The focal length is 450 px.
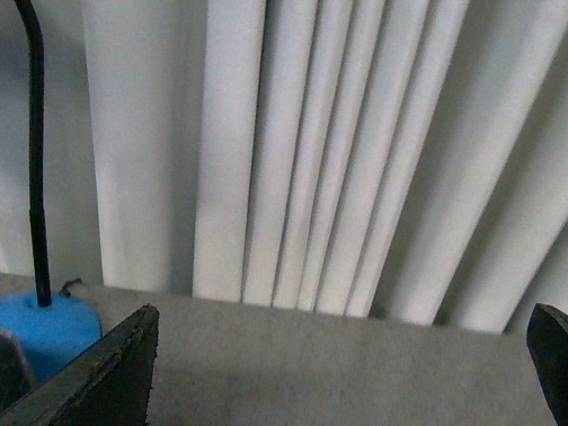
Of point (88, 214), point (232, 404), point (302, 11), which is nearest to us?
point (302, 11)

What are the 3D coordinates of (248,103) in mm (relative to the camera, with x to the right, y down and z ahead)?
(-30, -94, 387)

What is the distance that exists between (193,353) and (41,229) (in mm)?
186

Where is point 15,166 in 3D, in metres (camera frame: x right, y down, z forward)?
(-0.266, -0.046, 0.452)

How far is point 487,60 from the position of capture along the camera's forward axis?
0.387m

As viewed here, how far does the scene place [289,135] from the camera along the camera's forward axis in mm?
402

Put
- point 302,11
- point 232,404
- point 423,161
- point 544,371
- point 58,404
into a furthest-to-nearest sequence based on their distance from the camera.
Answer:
point 423,161
point 232,404
point 302,11
point 544,371
point 58,404

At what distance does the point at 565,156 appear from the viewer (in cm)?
41.2

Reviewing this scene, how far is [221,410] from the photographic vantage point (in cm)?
40.6

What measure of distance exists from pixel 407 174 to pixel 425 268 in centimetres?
13.9

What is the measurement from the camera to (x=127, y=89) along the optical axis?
0.394 metres

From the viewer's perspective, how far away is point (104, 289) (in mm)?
521

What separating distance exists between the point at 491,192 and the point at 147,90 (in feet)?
1.115

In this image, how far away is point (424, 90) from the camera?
377 millimetres

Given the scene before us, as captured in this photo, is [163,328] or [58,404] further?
[163,328]

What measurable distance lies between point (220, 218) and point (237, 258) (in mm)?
55

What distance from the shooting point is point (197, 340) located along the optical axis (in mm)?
473

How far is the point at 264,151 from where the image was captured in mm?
415

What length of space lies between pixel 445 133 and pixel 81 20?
344 millimetres

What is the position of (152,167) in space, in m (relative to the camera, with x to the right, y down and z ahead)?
(-0.128, -0.045, 0.445)

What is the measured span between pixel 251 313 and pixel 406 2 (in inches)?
13.98

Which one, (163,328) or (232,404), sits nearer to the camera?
(232,404)
